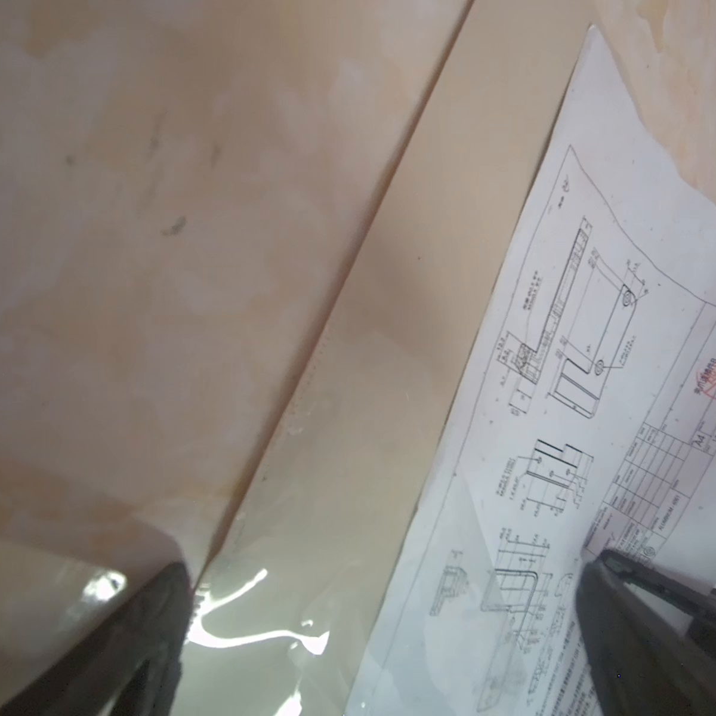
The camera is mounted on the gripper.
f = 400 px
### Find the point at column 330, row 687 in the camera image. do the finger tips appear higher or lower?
The finger tips are higher in the camera image.

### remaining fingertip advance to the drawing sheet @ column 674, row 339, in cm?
15.1 cm.

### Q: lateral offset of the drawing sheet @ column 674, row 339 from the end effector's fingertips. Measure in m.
Probably 0.174 m to the right.

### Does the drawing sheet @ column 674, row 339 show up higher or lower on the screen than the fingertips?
The drawing sheet @ column 674, row 339 is higher in the picture.

